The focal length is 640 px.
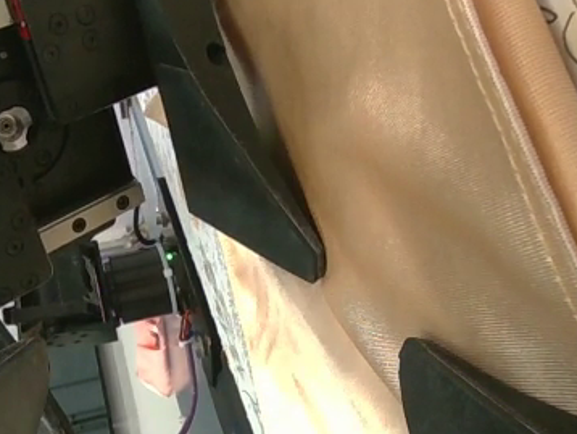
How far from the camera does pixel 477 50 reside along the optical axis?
0.110 meters

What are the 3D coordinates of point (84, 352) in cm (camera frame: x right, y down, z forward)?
(-88.9, 58.9, 265.9)

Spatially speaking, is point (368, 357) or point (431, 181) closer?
point (431, 181)

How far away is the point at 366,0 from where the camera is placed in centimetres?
14.5

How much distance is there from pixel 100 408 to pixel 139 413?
0.166 metres

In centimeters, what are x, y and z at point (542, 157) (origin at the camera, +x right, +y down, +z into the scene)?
(3.8, -0.9, 10.0)

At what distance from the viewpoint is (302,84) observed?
0.190 meters

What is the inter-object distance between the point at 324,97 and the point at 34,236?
0.363 ft

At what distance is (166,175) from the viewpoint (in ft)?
1.837

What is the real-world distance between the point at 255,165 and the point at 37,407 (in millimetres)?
102

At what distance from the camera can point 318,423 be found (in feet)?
0.798

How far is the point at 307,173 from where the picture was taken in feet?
0.653

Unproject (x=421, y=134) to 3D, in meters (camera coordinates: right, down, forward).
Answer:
(0.026, -0.016, 0.132)

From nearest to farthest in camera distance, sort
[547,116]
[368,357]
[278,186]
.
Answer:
1. [547,116]
2. [368,357]
3. [278,186]

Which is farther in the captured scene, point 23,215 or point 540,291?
point 23,215

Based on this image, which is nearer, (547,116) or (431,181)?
(547,116)

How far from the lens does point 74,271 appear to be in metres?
0.477

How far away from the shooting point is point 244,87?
23.8cm

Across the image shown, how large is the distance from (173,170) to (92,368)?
7.614 ft

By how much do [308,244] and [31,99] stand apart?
108 millimetres

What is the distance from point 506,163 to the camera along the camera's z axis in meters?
0.107

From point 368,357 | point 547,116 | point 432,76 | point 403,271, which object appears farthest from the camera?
point 368,357

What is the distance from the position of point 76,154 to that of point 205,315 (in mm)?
269
